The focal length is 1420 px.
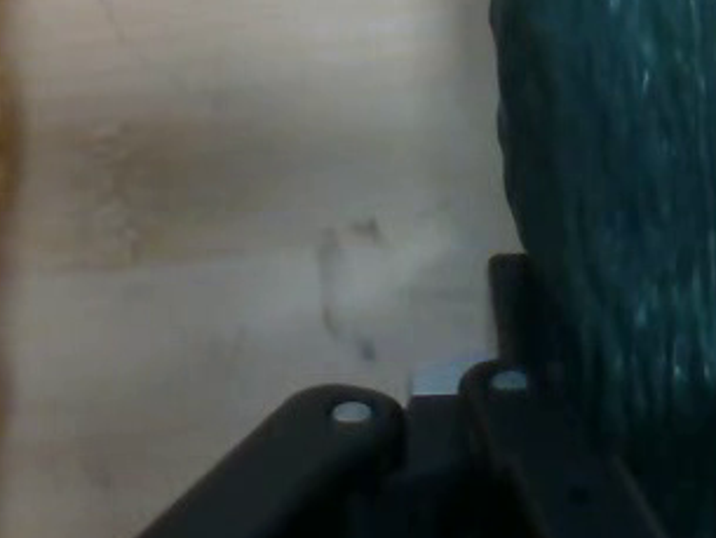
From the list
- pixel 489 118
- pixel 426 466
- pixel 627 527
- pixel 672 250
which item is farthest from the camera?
pixel 489 118

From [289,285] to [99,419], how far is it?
0.120 ft

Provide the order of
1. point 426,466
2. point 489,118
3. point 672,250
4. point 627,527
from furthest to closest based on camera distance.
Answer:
point 489,118, point 672,250, point 426,466, point 627,527

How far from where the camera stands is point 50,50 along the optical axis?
9.09 inches

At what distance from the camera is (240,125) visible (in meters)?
0.22

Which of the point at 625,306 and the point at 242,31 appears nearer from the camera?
the point at 625,306

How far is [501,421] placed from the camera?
5.46 inches

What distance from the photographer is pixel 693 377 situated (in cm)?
17.3

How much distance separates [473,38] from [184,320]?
6.3 centimetres

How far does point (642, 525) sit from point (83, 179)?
13.6cm

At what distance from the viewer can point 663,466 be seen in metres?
0.17

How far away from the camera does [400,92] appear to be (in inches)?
8.66

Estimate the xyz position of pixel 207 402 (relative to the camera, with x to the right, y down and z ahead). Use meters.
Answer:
(-0.023, 0.021, 0.223)

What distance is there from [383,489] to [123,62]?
0.11 meters

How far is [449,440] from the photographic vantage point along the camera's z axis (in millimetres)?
151

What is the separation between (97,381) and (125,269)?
0.71 inches

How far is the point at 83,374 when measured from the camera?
0.23m

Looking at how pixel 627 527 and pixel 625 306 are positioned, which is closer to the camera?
pixel 627 527

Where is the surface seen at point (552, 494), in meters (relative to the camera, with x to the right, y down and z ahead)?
(0.016, 0.019, 0.121)

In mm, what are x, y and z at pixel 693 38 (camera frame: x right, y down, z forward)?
(42, -28, 173)

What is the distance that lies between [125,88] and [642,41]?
91 mm

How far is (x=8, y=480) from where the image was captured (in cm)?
22.8
